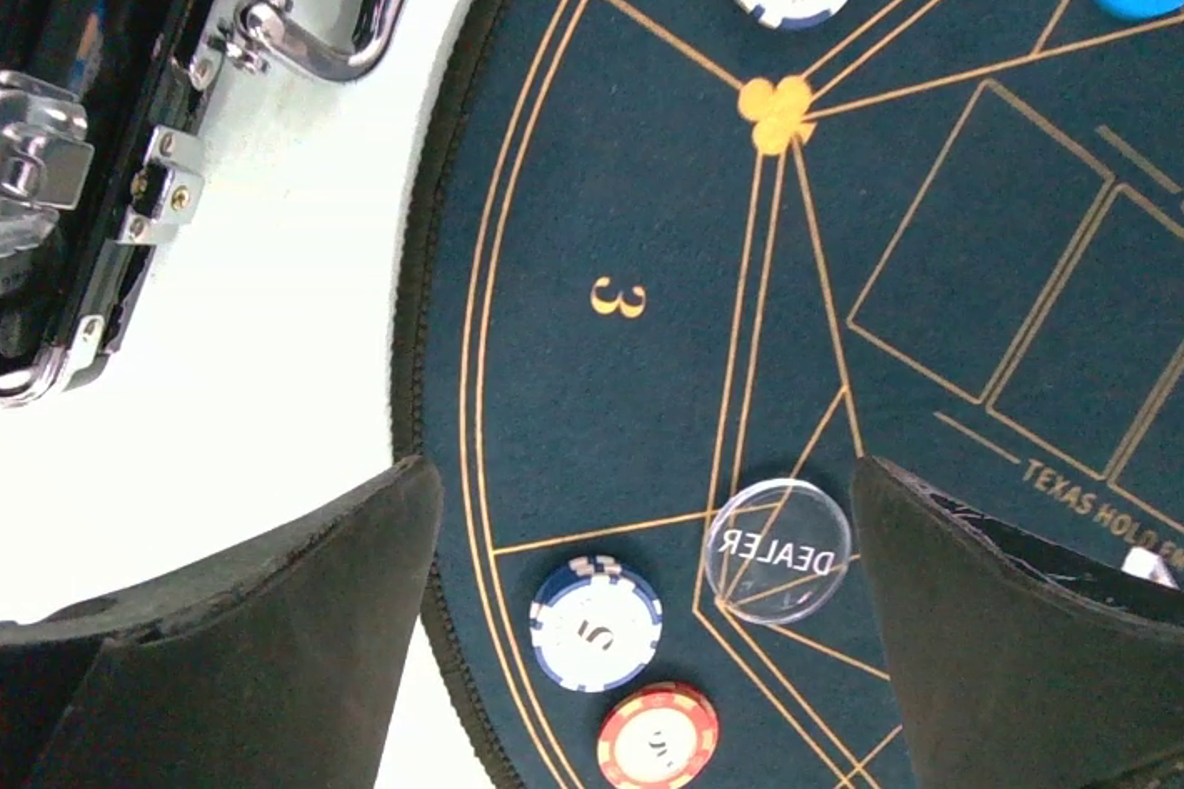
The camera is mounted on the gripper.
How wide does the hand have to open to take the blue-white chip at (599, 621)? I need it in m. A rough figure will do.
0.04 metres, roughly.

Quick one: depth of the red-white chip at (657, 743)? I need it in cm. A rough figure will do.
That's 24 centimetres.

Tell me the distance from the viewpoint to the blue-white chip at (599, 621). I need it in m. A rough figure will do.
The camera is 0.23 metres from the blue-white chip at (599, 621).

